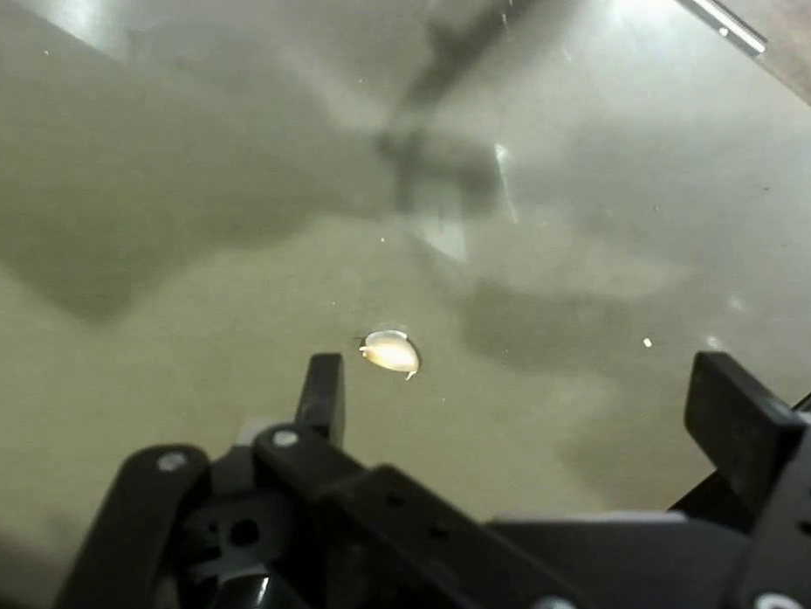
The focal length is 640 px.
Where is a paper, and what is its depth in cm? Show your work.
Location: (394, 353)
Opposite edges: (364, 337), (421, 363)
Apparent size = √((421 − 364)² + (363 − 337)²) = 63 px
True size ≈ 3.3 cm
Distance = focal length × true size / apparent size = 640 × 3.3 / 63 = 33.5 cm
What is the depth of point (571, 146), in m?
0.278
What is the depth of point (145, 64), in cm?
26.8
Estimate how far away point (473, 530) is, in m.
0.085
